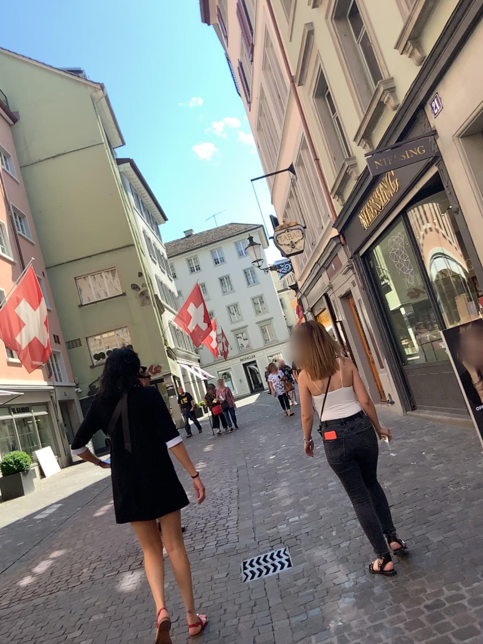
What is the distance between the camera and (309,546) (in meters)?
3.98

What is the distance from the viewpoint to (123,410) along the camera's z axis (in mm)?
3123

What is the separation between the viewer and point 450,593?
8.79 feet

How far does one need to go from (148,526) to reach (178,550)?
0.81ft

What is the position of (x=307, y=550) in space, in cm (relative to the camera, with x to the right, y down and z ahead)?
(47, 167, 389)

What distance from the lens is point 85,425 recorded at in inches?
123

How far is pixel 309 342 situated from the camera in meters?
3.37

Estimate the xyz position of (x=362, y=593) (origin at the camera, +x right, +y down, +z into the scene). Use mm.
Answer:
(665, 1518, 2982)

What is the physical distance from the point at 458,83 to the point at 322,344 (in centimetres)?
281

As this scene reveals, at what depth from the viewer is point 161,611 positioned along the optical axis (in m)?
3.01

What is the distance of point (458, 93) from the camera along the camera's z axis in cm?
454

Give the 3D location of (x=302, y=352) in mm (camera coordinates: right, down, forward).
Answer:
(376, 202, 3393)

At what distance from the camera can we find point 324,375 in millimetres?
3336

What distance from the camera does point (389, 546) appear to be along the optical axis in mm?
3168

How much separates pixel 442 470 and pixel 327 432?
210cm
